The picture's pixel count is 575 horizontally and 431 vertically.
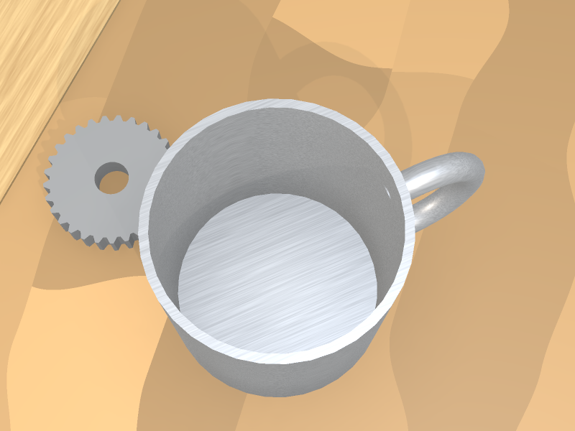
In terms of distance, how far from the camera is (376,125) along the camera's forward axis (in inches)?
15.06

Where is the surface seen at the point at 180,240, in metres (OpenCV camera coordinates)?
(-0.040, 0.009, 0.343)

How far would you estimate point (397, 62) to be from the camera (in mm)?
391

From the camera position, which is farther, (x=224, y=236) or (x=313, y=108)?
(x=224, y=236)

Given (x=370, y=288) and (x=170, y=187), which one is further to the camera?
(x=370, y=288)

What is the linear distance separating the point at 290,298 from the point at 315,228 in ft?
0.10

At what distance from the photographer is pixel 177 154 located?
28.5 centimetres

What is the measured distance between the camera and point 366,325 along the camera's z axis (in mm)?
268

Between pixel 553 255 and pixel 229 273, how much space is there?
0.423 ft

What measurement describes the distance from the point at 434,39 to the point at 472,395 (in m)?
0.15

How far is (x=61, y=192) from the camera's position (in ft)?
1.19

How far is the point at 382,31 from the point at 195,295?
139mm

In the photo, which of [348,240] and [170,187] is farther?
[348,240]

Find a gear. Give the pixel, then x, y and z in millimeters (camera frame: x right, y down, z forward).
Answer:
(88, 172), at (-79, -17, 364)

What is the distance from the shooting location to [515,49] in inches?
15.49

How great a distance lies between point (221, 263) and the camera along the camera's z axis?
14.19 inches

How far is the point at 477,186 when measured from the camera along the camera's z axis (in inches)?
12.57

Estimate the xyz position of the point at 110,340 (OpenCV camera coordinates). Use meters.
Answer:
(-0.068, 0.048, 0.355)
